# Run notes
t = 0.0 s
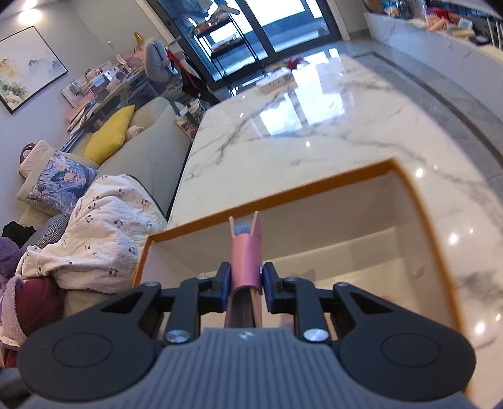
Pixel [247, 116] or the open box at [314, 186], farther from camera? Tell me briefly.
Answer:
Farther: pixel [247, 116]
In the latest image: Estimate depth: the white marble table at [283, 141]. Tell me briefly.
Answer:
Roughly 47.8 cm from the viewpoint.
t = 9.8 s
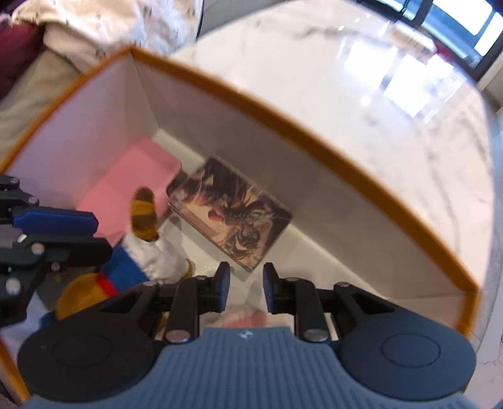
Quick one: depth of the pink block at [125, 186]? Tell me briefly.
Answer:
Looks like 21.8 cm.
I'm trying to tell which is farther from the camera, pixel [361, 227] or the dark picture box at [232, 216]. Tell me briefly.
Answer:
Farther: the dark picture box at [232, 216]
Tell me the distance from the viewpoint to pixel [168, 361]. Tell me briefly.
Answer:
About 4.3 cm.
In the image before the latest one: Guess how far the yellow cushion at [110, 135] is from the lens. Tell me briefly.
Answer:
Around 123.2 cm.
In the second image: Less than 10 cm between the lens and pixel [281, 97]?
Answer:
No
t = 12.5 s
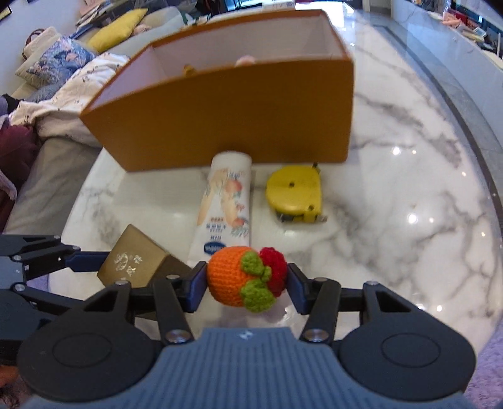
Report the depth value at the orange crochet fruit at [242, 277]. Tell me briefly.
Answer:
I'd estimate 11.8 cm.
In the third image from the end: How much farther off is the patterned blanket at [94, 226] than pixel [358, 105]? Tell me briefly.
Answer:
Close to 23.4 cm.
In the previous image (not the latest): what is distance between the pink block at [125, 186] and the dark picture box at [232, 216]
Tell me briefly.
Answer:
I'd say 12.1 cm.
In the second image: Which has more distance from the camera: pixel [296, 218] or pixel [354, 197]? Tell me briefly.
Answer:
Pixel [296, 218] sits farther back.
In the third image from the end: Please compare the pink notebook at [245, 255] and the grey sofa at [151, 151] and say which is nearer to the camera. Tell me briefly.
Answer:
The pink notebook is closest.
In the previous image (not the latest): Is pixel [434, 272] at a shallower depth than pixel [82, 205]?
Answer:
Yes
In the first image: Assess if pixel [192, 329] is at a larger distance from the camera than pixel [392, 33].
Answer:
No
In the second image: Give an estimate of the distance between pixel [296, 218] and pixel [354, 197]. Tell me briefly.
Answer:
Somewhere around 7.9 cm.
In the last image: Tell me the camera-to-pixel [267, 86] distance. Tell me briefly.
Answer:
Its depth is about 16.5 cm.
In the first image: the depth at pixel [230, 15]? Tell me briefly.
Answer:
I'd say 179.5 cm.
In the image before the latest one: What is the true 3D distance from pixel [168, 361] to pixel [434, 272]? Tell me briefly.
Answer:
That's roughly 14.7 cm.
